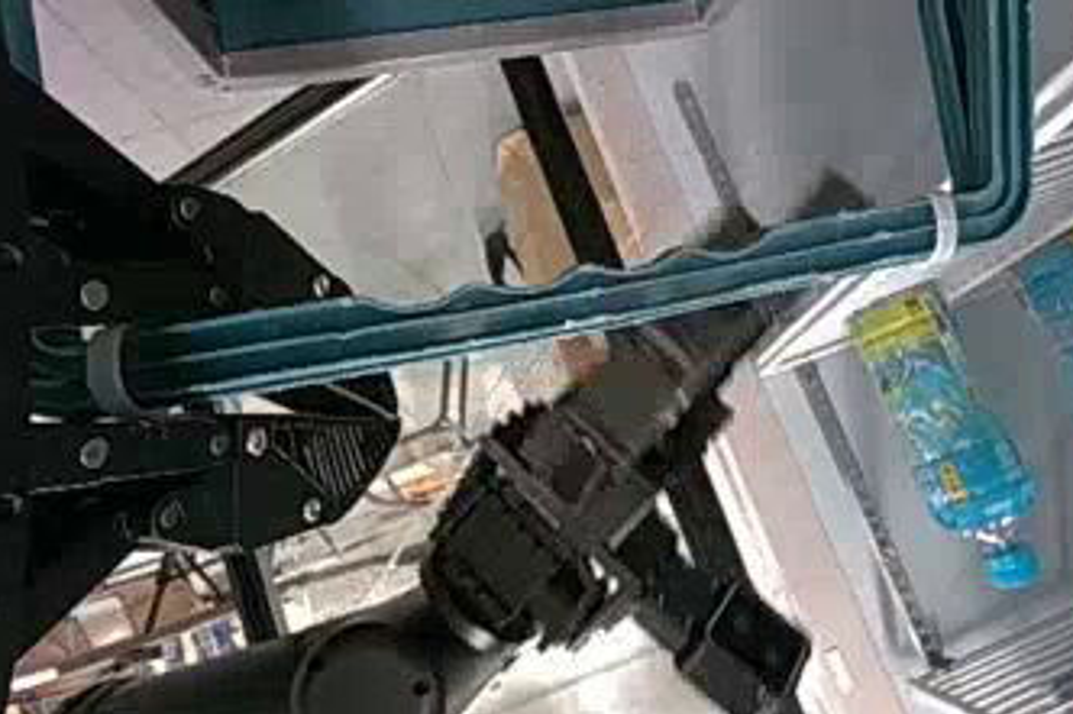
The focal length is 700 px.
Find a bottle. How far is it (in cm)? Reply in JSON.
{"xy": [977, 483], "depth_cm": 45.4}
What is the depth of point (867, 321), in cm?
49.0
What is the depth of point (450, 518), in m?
0.36
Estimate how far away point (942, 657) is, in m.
0.58
